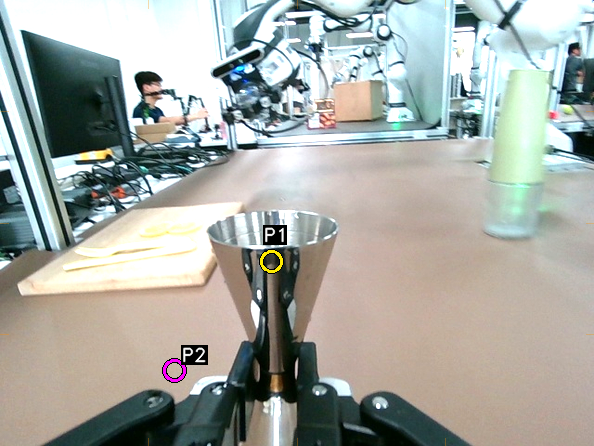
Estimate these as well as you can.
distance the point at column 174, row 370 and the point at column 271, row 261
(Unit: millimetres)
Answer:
About 253 millimeters
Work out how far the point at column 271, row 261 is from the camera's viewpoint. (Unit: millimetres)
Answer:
About 109 millimeters
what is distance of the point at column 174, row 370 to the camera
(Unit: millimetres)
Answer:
About 311 millimeters
